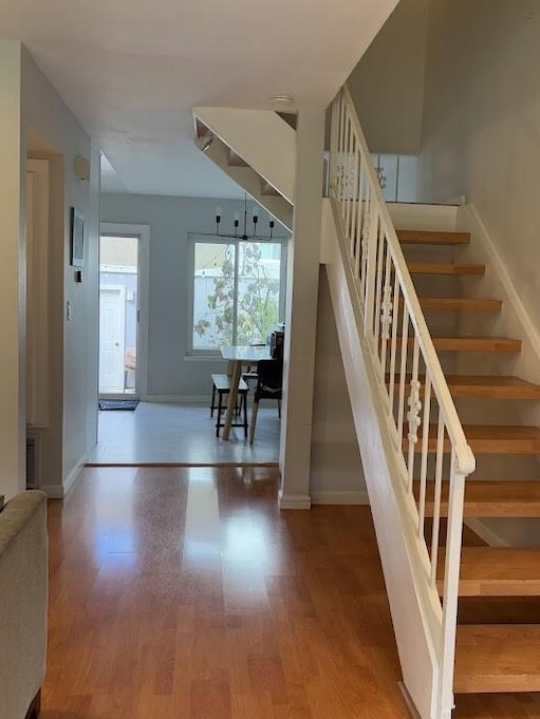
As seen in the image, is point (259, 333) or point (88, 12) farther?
point (259, 333)

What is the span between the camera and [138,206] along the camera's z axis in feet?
25.6

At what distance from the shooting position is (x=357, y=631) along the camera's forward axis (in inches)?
102

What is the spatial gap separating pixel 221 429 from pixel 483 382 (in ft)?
12.1

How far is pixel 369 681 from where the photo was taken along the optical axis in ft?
7.37

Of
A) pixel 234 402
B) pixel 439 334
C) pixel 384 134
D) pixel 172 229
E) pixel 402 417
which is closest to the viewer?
pixel 402 417

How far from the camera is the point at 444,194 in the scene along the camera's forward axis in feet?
14.3

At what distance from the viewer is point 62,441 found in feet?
13.3

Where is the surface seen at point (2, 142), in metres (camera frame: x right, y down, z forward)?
(-1.20, -0.98, 2.92)

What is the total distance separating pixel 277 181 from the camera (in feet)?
13.0

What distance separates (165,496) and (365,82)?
11.1ft

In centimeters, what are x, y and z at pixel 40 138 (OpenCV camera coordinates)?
(-122, -118, 346)

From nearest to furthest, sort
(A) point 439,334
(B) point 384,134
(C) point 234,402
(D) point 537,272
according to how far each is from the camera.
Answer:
(D) point 537,272 < (A) point 439,334 < (B) point 384,134 < (C) point 234,402

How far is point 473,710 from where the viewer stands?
211 cm

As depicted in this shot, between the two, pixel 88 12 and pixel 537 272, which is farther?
pixel 537 272

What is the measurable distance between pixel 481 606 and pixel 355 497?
1.45m

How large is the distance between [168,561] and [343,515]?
123cm

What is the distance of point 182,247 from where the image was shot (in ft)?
26.0

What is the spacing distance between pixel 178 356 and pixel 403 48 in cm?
445

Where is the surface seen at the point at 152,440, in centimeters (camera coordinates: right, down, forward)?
(-104, 72, 578)

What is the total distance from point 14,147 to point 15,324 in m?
0.80

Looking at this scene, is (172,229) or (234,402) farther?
(172,229)

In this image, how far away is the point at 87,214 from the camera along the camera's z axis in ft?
15.2
